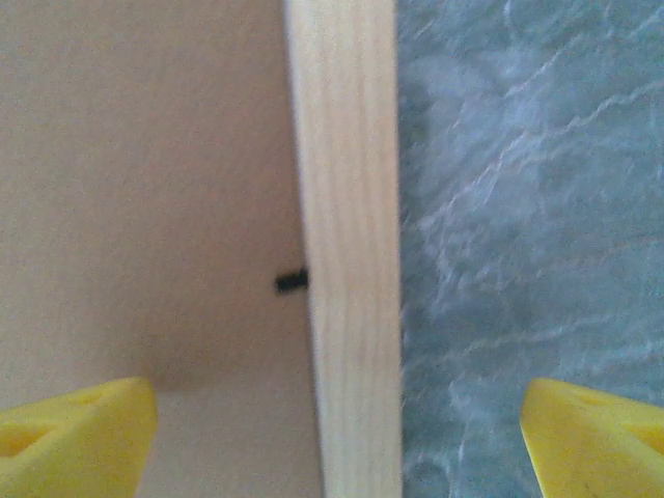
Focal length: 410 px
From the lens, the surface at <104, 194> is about 0.090 m away.
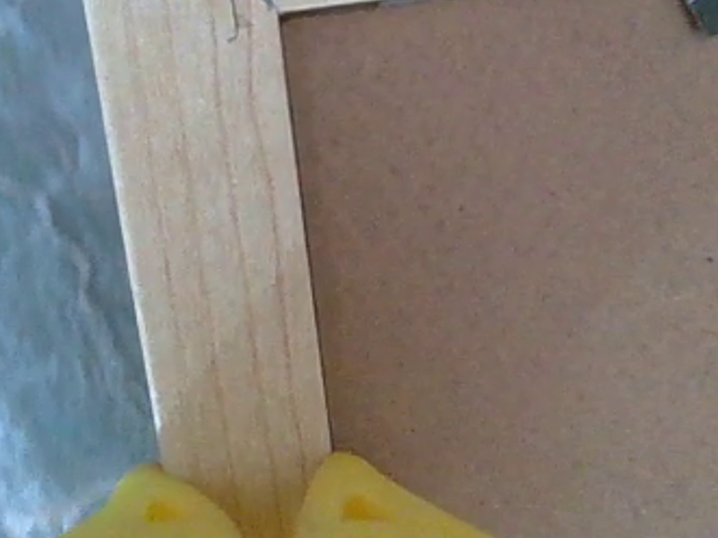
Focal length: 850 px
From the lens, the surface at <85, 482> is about 0.117 m away.
